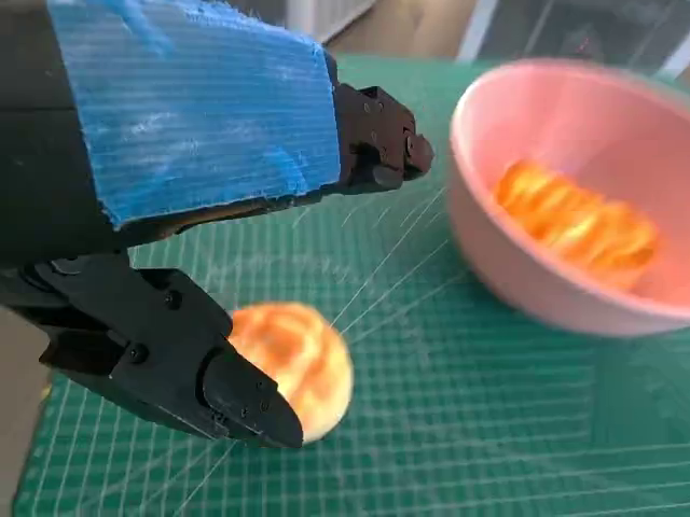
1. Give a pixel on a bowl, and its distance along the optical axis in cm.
(508, 279), 23.0 cm
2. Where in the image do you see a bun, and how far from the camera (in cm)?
(306, 362), 20.8 cm
